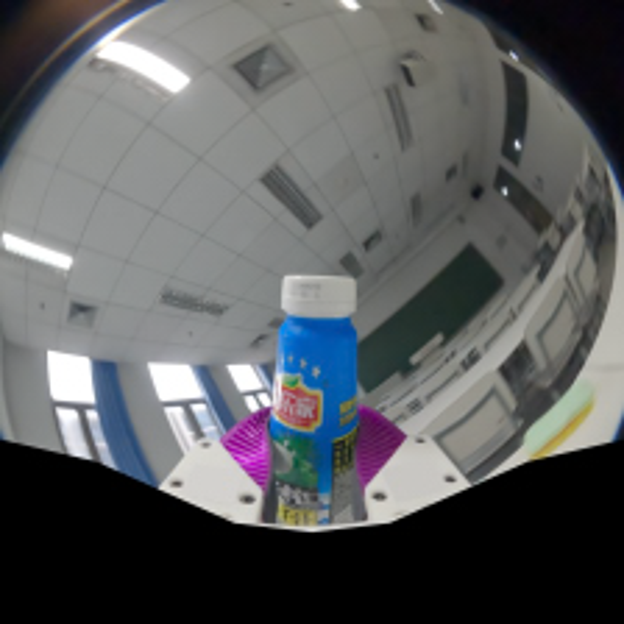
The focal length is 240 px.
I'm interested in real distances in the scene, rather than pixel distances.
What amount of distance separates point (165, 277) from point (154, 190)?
0.96 metres

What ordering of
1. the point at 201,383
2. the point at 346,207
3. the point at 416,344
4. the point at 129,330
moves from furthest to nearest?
the point at 416,344, the point at 201,383, the point at 346,207, the point at 129,330

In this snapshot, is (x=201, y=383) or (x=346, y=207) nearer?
(x=346, y=207)

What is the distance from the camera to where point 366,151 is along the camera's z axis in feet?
7.32

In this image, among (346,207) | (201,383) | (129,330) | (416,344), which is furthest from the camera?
(416,344)

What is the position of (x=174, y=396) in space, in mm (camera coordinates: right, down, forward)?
(-2117, 1315, 3127)

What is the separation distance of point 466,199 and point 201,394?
279.04 inches

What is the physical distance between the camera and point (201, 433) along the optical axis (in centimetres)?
308.2

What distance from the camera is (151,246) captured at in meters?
1.76

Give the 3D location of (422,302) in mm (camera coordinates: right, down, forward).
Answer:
(2308, -186, 4785)

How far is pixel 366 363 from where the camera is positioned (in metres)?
5.08

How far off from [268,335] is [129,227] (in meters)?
3.16

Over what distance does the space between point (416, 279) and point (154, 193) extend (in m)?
5.02

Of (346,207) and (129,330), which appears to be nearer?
(129,330)

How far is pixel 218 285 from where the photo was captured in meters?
2.67

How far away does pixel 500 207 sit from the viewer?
13.708 ft

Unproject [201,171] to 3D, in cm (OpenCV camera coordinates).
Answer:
(-86.5, -109.4, 153.4)

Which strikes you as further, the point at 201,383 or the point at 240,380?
the point at 240,380

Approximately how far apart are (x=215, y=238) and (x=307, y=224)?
1.09 m

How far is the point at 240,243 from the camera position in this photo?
239.5 centimetres

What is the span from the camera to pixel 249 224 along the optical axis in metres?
2.25

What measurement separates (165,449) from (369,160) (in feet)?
14.40

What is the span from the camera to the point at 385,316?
516.2cm
